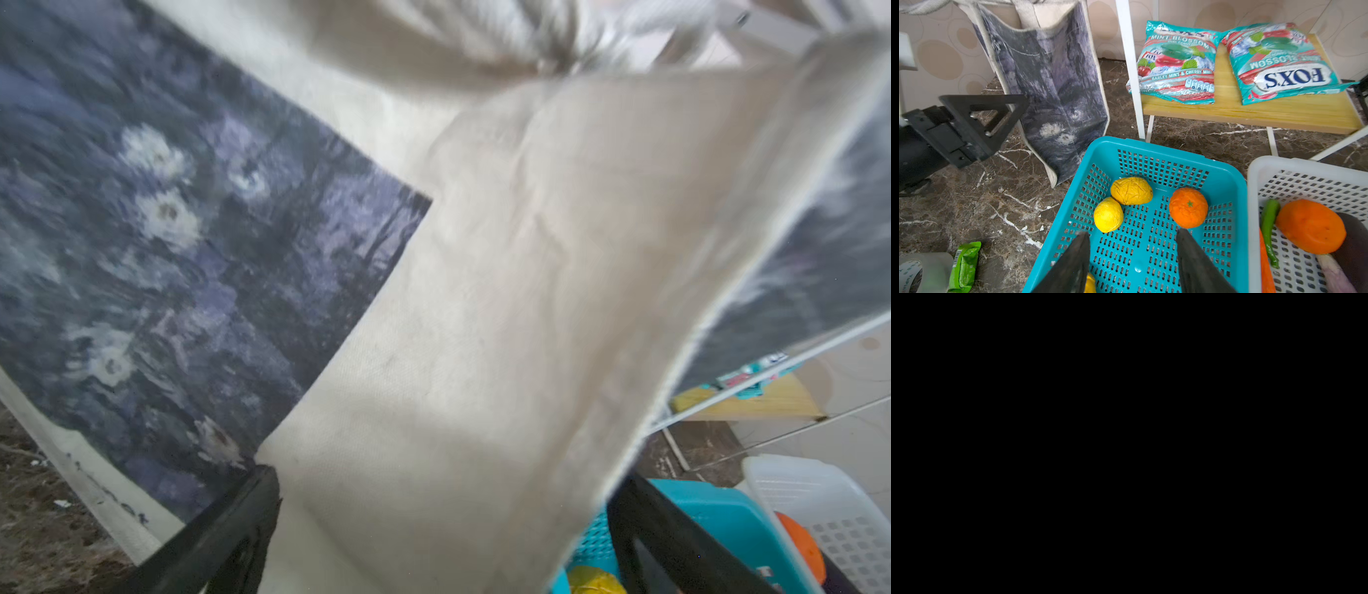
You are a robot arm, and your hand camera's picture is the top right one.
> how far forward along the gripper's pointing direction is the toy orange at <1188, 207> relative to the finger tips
approximately 14.5 centimeters
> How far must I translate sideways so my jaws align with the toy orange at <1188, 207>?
right: 9.7 centimeters
